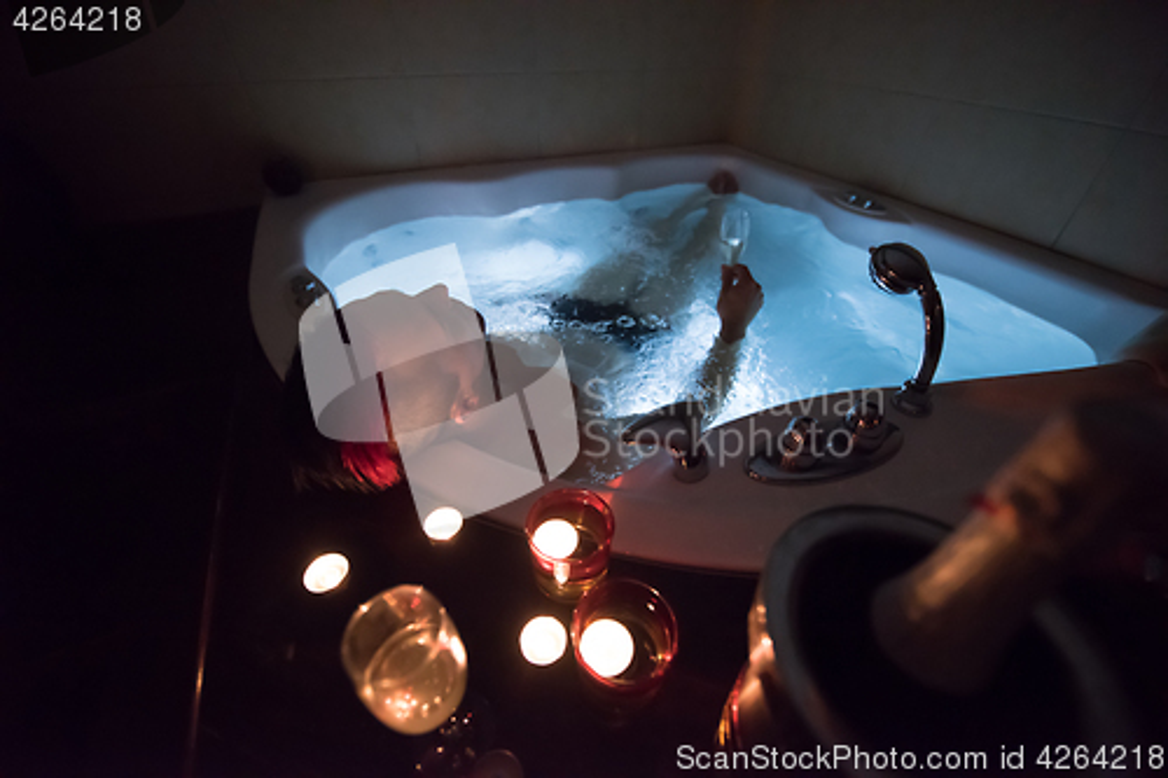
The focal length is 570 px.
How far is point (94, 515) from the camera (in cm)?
56.7
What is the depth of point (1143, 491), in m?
0.188
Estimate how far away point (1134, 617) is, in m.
0.230
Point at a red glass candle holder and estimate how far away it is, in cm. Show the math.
Position in the image: (624, 643)
Opposite edges: (622, 580), (627, 711)
Size in pixels = √((627 - 622)² + (711 - 580)²) = 131 px
True size ≈ 9.0 cm
Depth = focal length · true size / size in pixels = 570 · 9.0 / 131 = 39.2 cm
